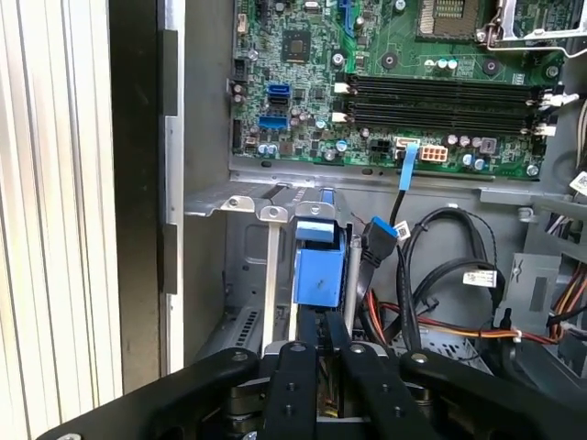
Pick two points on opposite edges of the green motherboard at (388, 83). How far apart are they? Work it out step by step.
True size ~ 23.2 cm
Edge pixels: (233, 73), (541, 93)
Size in pixels = sqrt((541 - 233)**2 + (93 - 73)**2) = 309 px
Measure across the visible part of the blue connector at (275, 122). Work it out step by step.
True size ~ 2.3 cm
Edge pixels: (259, 122), (287, 122)
Size in pixels = 287 - 259 = 28 px
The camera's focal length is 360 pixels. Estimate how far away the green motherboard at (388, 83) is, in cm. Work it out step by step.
Depth = focal length * true size / size in pixels = 360 * 23.2 / 309 = 27.0 cm
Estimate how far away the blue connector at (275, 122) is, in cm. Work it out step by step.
Depth = focal length * true size / size in pixels = 360 * 2.3 / 28 = 29.6 cm
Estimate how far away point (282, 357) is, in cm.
10.9
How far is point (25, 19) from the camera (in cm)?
31.2
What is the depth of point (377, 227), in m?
0.252
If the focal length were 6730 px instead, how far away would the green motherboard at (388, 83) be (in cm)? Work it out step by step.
Depth = focal length * true size / size in pixels = 6730 * 23.2 / 309 = 505.3 cm
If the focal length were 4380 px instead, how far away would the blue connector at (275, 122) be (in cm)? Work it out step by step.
Depth = focal length * true size / size in pixels = 4380 * 2.3 / 28 = 359.8 cm
